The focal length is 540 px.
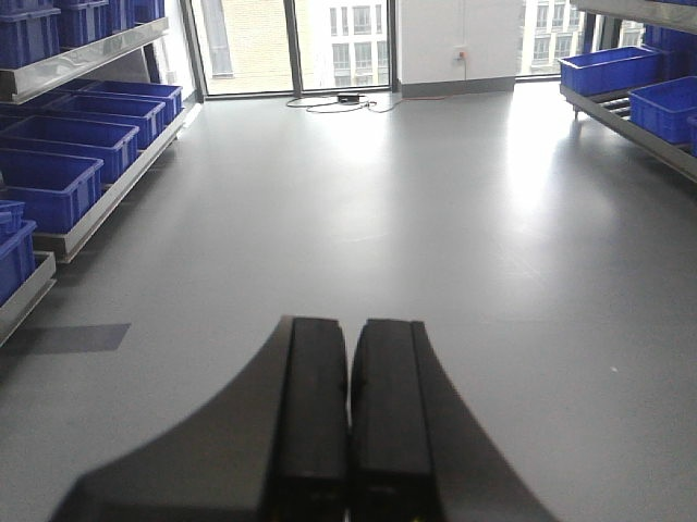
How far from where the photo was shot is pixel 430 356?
0.116 meters

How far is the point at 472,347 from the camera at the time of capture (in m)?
1.500

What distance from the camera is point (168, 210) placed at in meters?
2.512

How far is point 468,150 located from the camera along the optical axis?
3004 mm

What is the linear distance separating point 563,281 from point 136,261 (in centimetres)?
154.9

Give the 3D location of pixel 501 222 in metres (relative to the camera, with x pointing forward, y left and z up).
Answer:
(2.180, -0.664, 0.057)

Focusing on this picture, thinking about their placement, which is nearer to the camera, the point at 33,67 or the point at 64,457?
the point at 64,457

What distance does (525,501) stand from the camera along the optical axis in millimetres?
77

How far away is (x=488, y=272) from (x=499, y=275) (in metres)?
0.038

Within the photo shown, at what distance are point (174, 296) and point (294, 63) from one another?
3.051 metres

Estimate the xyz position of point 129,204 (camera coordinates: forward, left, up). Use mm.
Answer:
(2597, 1007, 152)

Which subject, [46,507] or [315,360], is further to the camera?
[46,507]

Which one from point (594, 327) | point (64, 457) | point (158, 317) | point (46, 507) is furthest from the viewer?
point (158, 317)

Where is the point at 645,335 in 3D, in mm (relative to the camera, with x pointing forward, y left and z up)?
(1525, -866, -280)

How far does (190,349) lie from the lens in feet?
5.137

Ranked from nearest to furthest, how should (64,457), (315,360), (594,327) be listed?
(315,360) → (64,457) → (594,327)

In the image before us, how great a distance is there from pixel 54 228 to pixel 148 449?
1898 mm

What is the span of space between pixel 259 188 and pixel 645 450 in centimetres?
198.0

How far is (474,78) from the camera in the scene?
414.9 cm

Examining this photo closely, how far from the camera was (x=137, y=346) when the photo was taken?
62.64 inches

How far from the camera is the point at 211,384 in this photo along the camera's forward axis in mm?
1425

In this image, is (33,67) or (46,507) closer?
(46,507)

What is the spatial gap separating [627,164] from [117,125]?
241.2 centimetres
